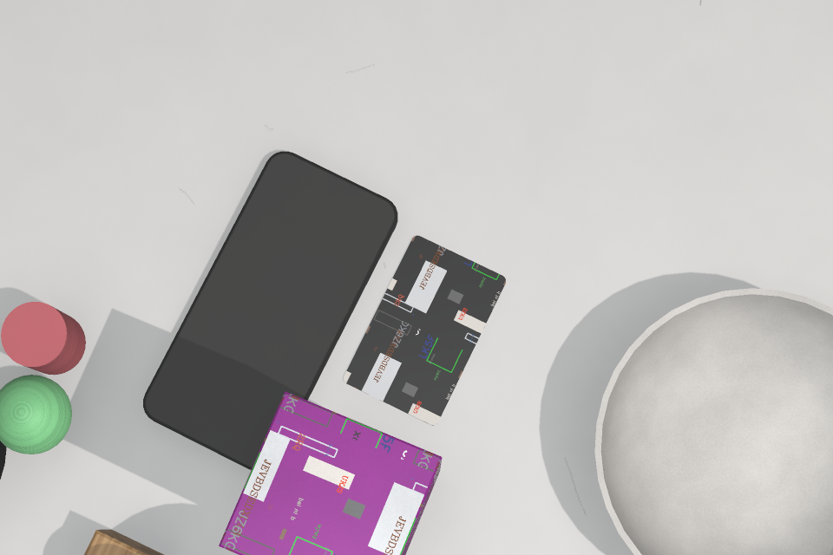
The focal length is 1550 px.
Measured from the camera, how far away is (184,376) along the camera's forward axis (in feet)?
2.59

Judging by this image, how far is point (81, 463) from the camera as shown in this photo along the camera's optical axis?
0.79m

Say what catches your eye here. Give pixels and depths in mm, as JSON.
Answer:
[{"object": "card", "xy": [424, 329], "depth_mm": 799}, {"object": "cylinder", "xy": [42, 338], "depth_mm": 759}]

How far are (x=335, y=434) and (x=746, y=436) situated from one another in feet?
0.89

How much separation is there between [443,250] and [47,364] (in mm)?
209

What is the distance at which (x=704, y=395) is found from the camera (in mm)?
789

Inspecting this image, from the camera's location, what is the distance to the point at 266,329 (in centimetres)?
79.3

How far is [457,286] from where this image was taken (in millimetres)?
802

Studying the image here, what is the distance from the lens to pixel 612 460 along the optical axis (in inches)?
29.93

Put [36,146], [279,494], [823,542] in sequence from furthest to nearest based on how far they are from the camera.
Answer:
[36,146]
[823,542]
[279,494]

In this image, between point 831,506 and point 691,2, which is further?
point 691,2

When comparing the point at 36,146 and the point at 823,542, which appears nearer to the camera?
the point at 823,542

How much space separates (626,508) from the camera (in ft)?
2.49

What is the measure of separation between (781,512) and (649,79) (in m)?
0.23

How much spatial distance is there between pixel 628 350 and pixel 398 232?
140mm

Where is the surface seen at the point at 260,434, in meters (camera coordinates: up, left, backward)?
(-0.079, 0.079, -0.784)

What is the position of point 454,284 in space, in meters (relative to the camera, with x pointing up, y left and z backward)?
(-0.003, -0.020, -0.803)

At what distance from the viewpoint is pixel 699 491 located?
0.78 m
